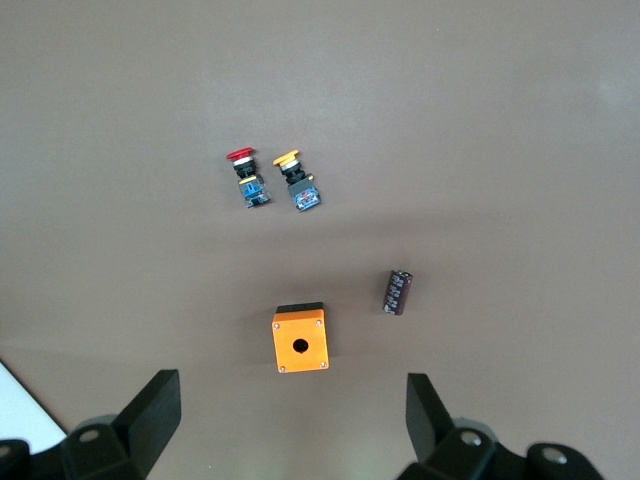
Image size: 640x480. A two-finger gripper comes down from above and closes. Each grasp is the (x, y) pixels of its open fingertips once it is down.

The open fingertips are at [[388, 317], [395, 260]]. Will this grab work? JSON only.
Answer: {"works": true}

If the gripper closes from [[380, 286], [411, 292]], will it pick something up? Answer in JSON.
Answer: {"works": true}

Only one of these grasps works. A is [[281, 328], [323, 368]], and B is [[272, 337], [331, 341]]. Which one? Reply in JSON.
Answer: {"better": "B", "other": "finger_hits_object"}

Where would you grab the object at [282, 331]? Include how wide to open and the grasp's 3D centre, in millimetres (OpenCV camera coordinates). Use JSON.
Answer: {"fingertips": [[271, 339], [332, 333]], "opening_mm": 90, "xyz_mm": [-31, 139, 568]}

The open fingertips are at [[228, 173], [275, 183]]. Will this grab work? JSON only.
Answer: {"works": true}

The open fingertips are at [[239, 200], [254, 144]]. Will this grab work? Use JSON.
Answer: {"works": true}

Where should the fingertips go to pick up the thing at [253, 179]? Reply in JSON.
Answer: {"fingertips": [[234, 183], [265, 171]]}

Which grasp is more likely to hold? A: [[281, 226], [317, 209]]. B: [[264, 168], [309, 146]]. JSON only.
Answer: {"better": "B", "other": "slips"}

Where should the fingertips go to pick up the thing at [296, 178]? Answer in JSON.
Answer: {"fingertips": [[281, 189], [318, 171]]}

